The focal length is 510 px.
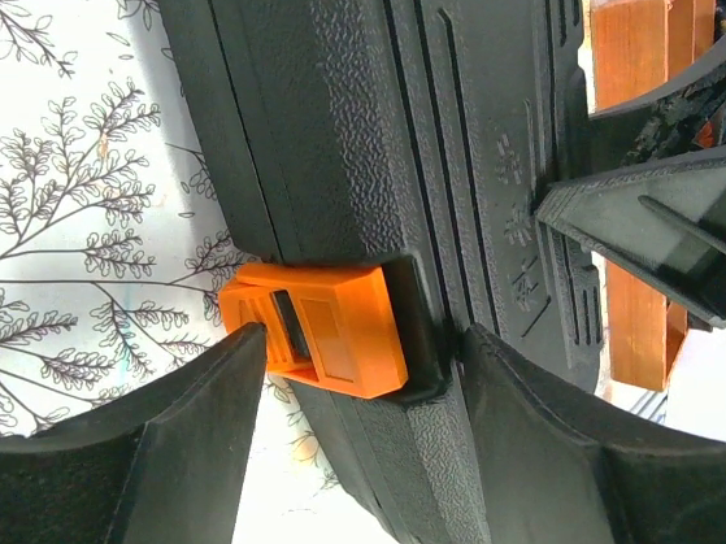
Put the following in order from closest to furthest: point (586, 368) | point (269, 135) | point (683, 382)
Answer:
point (269, 135) < point (586, 368) < point (683, 382)

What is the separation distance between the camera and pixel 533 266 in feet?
0.60

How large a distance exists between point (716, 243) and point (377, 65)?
0.14 metres

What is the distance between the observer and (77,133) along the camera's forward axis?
126 millimetres

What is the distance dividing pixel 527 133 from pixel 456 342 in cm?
7.6

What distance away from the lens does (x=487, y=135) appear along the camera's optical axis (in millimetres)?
149

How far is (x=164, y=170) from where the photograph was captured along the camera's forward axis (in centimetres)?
14.3

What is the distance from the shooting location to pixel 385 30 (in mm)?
111

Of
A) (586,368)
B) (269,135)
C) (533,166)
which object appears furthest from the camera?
(586,368)

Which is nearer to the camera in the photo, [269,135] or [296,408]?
[269,135]

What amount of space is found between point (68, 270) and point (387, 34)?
0.319ft

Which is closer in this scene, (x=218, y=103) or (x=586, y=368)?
(x=218, y=103)

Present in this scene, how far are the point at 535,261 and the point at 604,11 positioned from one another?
10.40 inches

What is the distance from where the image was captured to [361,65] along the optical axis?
10.8 cm

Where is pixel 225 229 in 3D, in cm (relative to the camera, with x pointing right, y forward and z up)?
(-4.3, 16.0, 1.4)

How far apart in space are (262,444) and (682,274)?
167mm

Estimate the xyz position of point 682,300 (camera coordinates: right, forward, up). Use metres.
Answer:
(0.118, 0.181, -0.010)

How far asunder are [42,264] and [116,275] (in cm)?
1.8

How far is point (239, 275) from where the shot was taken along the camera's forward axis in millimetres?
146

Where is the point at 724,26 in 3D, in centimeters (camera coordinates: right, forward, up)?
(32.2, 43.7, 21.9)

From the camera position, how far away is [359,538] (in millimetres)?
228

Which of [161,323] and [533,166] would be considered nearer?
[161,323]

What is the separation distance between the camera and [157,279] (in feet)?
0.48
